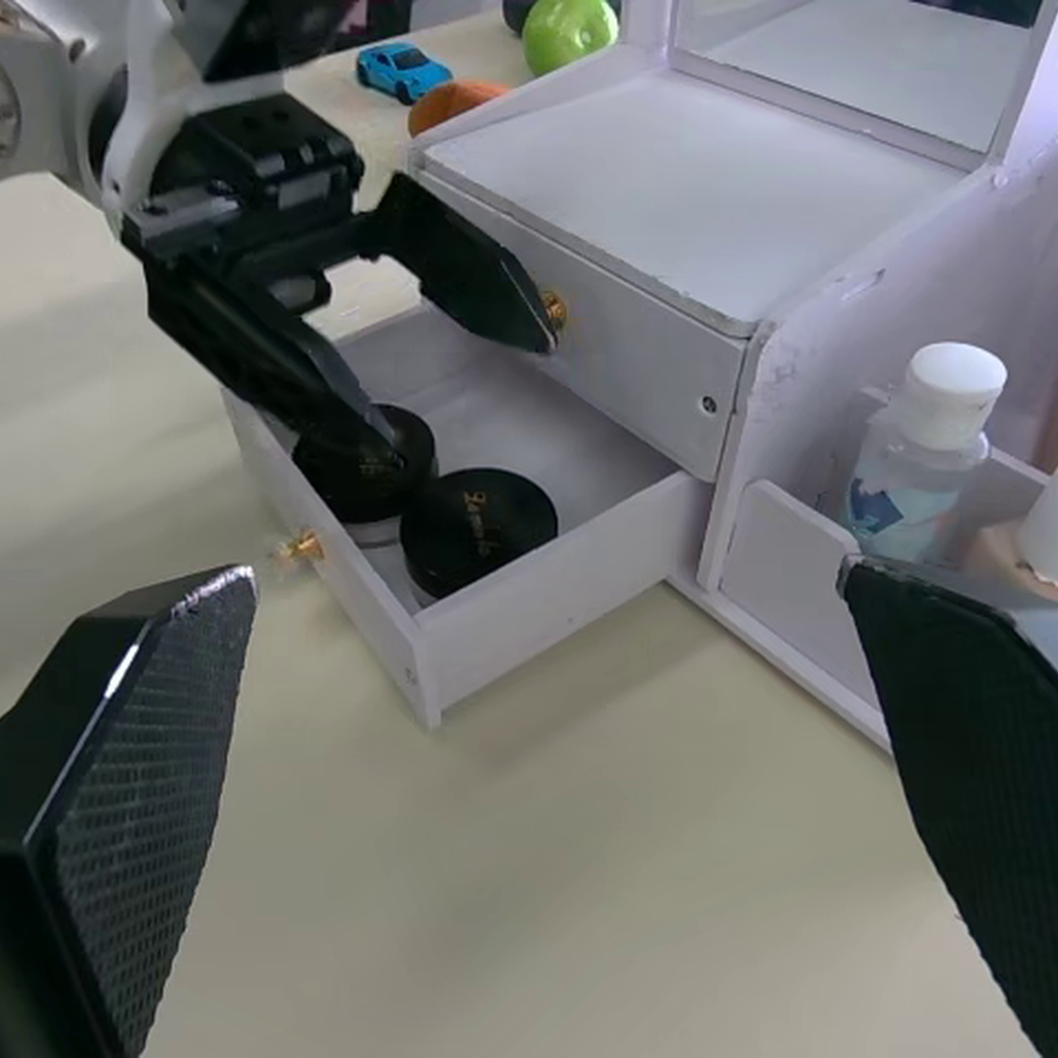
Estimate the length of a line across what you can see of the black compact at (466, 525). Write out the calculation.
Physical span ≈ 5.2 cm
Endpoints: (405, 556), (539, 489)
Apparent span = √((539 − 405)² + (556 − 489)²) = 150 px
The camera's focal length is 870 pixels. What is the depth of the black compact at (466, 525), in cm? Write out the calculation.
Distance from the camera = focal length × physical span ÷ apparent span = 870 × 5.2 ÷ 150 = 30.2 cm
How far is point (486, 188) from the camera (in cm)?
29.2
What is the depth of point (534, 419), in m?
0.36
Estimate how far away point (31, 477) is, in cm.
37.3
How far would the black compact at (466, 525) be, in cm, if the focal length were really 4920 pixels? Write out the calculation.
Distance from the camera = focal length × physical span ÷ apparent span = 4920 × 5.2 ÷ 150 = 170.6 cm
